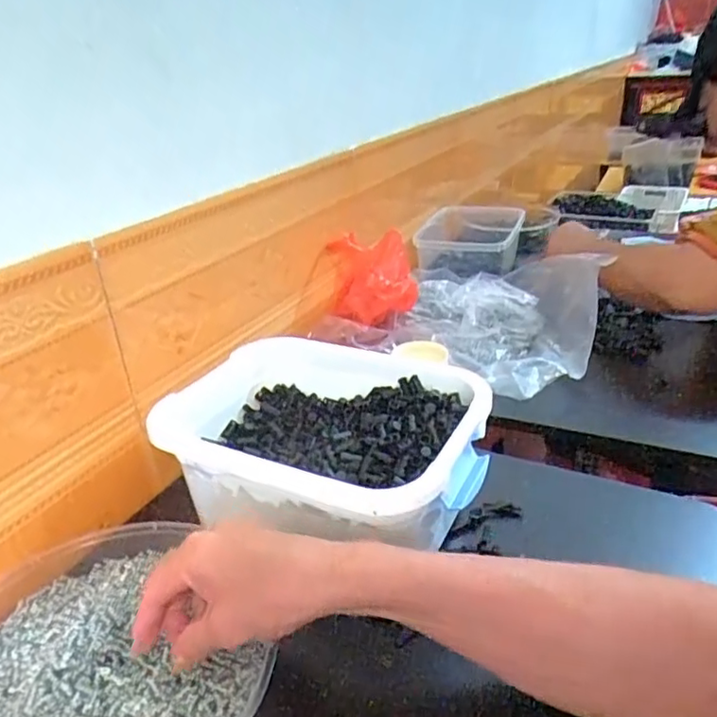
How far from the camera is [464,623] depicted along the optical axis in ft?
1.15

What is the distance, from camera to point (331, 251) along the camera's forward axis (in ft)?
2.71

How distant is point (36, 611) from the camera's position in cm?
44.8

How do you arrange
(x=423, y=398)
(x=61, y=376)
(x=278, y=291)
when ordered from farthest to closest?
1. (x=278, y=291)
2. (x=423, y=398)
3. (x=61, y=376)

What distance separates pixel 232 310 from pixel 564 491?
1.292 ft

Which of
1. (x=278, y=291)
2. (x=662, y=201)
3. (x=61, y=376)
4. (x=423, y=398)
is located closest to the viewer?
(x=61, y=376)

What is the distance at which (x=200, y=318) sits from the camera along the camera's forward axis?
2.025 feet

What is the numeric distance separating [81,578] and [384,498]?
0.27 metres

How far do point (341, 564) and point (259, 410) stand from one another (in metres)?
0.27

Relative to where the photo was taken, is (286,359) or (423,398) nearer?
(423,398)

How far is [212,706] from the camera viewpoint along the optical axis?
0.38m

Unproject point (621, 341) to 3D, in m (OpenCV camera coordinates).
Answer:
(0.364, -0.023, 0.830)

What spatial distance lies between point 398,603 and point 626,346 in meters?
0.61

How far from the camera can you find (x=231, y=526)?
1.235 ft

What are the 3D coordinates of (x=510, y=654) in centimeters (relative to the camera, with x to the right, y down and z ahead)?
(8.9, 17.2, 35.0)

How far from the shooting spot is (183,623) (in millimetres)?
387

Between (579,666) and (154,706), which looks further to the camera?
(154,706)

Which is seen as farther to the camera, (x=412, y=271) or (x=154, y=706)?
(x=412, y=271)

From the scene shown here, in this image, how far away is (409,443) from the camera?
0.49m

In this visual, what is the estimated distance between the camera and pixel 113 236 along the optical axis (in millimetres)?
500

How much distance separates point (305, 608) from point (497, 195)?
1894 millimetres

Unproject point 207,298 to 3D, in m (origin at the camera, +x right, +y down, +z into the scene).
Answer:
(-0.158, -0.063, 0.627)

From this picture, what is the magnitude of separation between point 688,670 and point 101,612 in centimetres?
36.7
